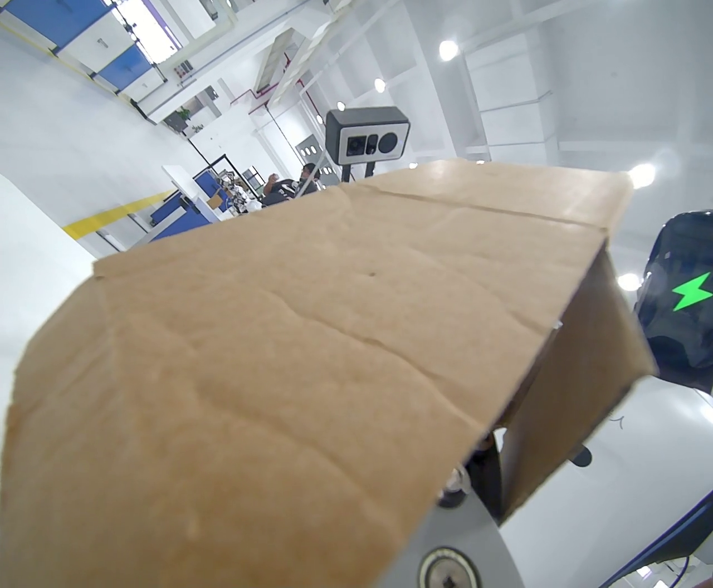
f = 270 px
Question: depth of pixel [601, 158]
Answer in m. Round it. Number only.
Answer: 2.8

Question: Checking: how far is pixel [203, 84] from my camera right now? Answer in m. Round it. Number only.
Answer: 4.8

Question: Find the real distance, not the image one, between pixel [602, 118] and pixel [528, 54]. Answer in m. Round it. Number only.
Answer: 1.0

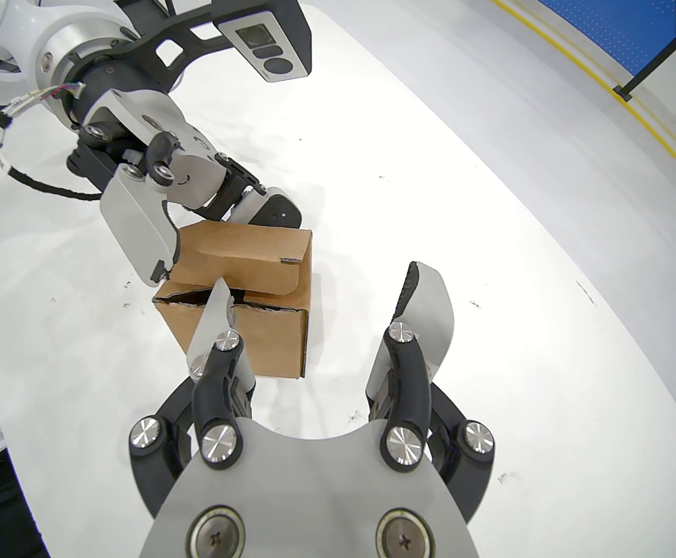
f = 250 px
Question: depth of pixel [469, 299]
Answer in m. Round it. Number only.
Answer: 0.3

Question: Checking: how far is pixel [148, 383] from my camera right now? Answer in m. Round it. Number only.
Answer: 0.2

Question: Find the real distance, not the image one, between pixel [354, 186] and pixel [420, 486]. Answer in m. Round it. Number only.
Answer: 0.3

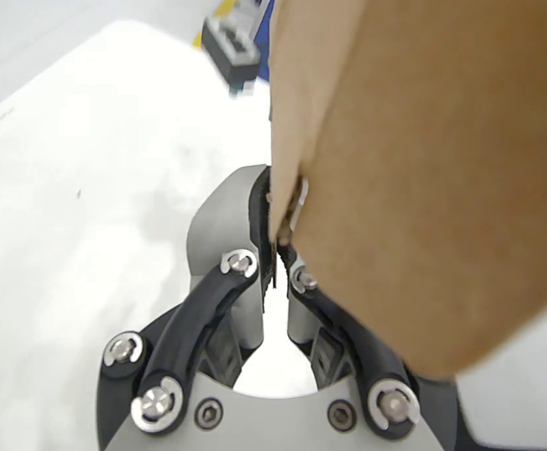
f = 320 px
Question: depth of pixel [73, 92]
Answer in m. Round it. Number only.
Answer: 0.4

Question: Checking: how far is pixel [246, 67] from my camera right now? Answer in m. Round it. Number only.
Answer: 0.3

Question: Find the real distance, not the image one, between pixel [73, 92] and pixel [246, 67]. Answer in m. Round it. Number only.
Answer: 0.3

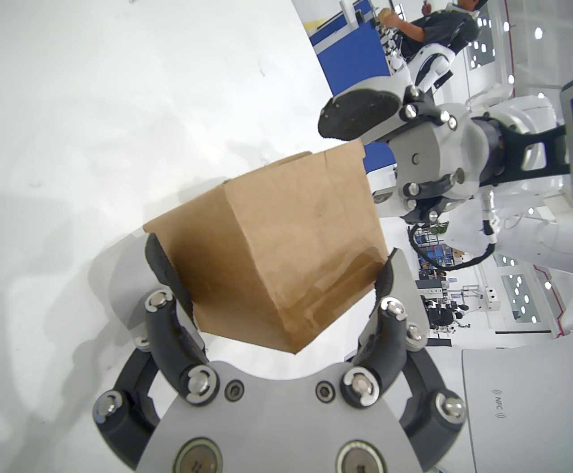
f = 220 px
Question: depth of the carton located at [286, 250]
Answer in m. Round it. Number only.
Answer: 0.1

Question: Checking: how far is pixel [94, 243] from my camera right now? Answer in m. Round it. Number only.
Answer: 0.1

Question: Find the real distance, not the image one, between pixel [94, 243] and the carton located at [286, 250]. Answer in m. Round it. Number only.
Answer: 0.1

